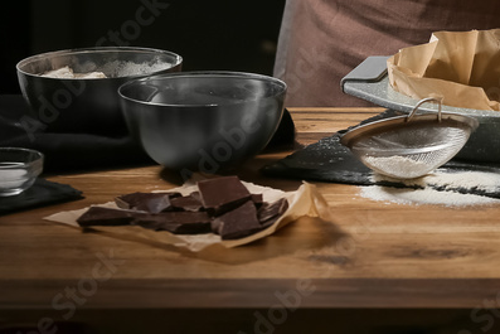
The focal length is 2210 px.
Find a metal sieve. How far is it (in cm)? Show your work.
Position in the image: (409, 141)
Edge pixels: (352, 151), (476, 127)
Size in the image = √((476 - 352)² + (151 - 127)²) = 126 px
Real size ≈ 9.2 cm
Distance from the camera = focal length · real size / size in the image = 2210 · 9.2 / 126 = 161.4 cm
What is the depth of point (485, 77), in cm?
175.6
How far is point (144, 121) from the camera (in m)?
1.61
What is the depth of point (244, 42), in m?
2.79
